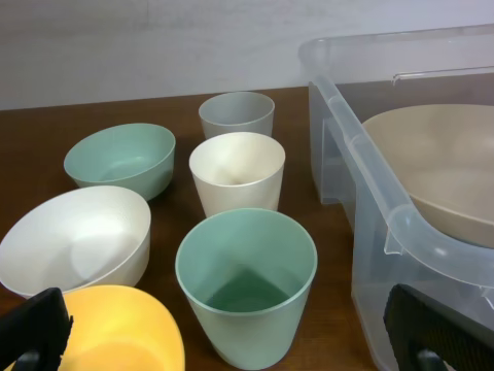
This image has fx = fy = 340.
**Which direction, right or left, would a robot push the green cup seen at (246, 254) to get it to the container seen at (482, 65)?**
Right

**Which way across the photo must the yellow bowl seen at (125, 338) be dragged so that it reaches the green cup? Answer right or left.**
Right

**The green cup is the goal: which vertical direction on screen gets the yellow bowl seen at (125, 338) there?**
Up

